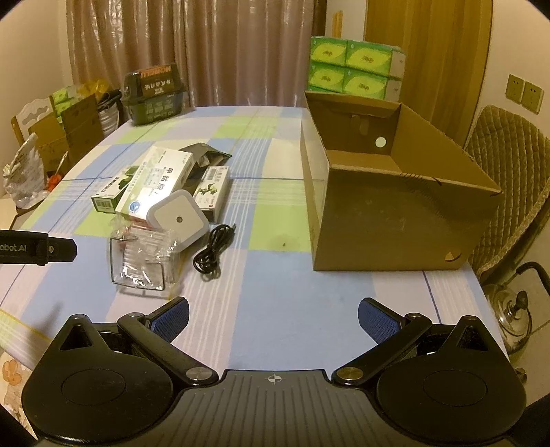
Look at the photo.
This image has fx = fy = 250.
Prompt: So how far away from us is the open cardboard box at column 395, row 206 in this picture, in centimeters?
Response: ~22 centimeters

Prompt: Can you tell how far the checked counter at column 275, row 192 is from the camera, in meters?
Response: ~0.41 meters

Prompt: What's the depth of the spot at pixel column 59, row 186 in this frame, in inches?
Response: ~17 inches

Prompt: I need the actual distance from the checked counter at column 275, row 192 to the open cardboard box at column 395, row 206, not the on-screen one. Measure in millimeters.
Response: ~225 millimeters

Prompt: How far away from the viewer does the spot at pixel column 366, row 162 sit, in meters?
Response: ~0.50 meters

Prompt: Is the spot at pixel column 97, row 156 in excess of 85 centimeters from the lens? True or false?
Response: False

